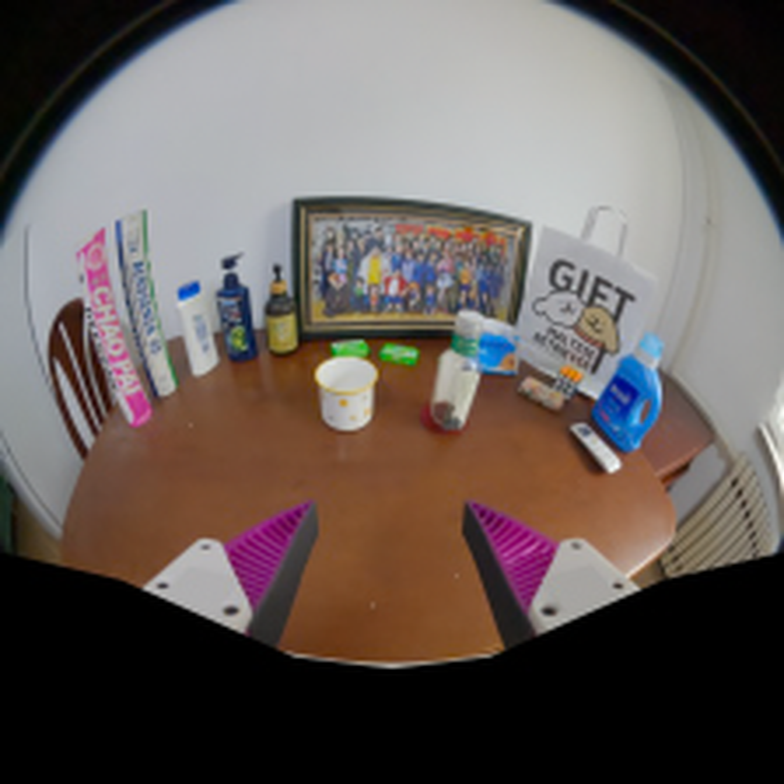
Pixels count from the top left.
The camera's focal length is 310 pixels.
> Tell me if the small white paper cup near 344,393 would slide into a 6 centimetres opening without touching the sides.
no
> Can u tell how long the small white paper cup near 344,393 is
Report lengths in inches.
4.7 inches.
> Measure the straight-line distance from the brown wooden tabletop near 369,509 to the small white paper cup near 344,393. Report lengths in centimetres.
About 16.6 centimetres.
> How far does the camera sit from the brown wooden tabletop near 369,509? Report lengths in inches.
Approximately 15.2 inches.
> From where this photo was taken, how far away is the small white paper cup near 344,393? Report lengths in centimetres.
43.8 centimetres, roughly.
